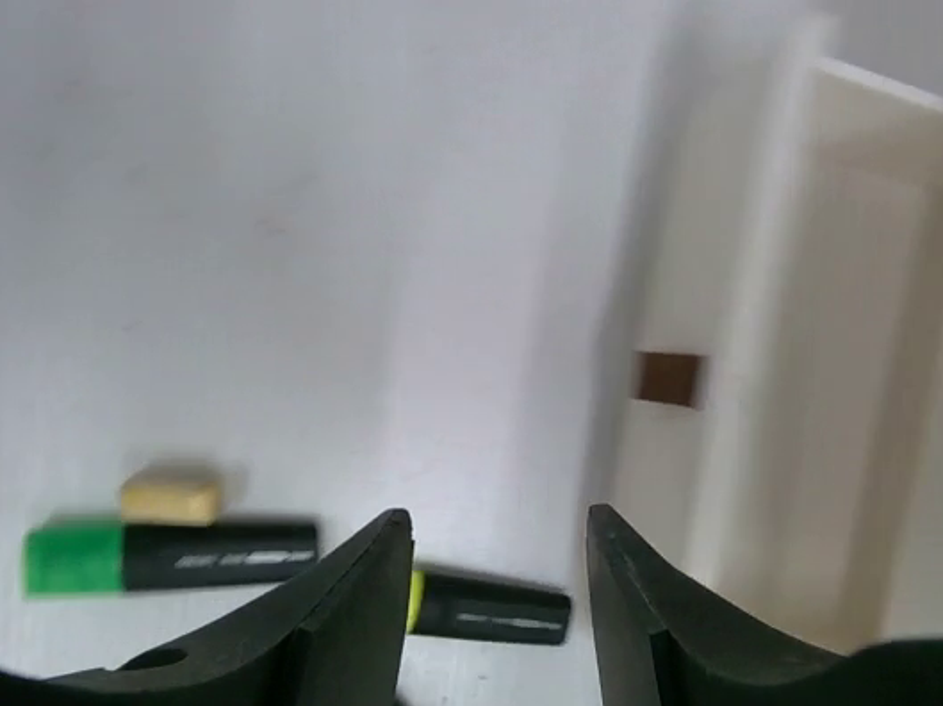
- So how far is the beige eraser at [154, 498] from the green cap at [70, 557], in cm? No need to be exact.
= 4
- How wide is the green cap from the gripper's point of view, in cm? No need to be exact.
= 3
